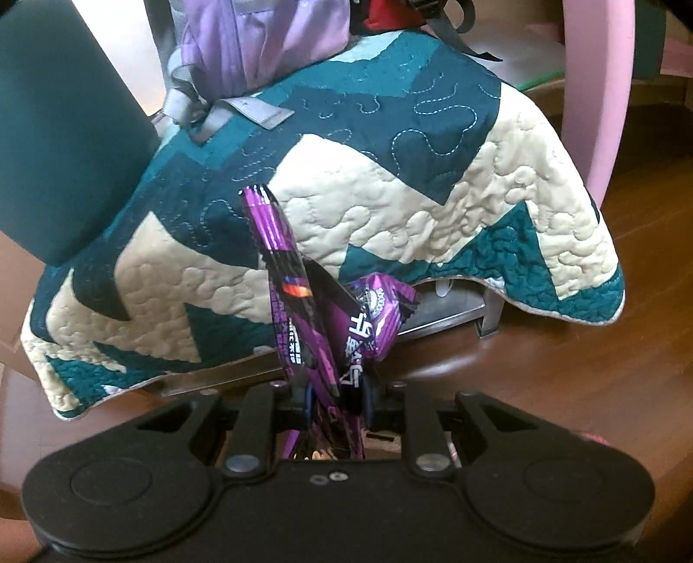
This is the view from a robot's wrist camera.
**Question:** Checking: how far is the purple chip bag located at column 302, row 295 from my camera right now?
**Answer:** 10.6 cm

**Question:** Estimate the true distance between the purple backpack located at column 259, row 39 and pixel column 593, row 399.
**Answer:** 61.4 cm

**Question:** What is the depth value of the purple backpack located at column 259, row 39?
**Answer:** 22.6 cm

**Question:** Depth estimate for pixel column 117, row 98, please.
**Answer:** 24.0 cm

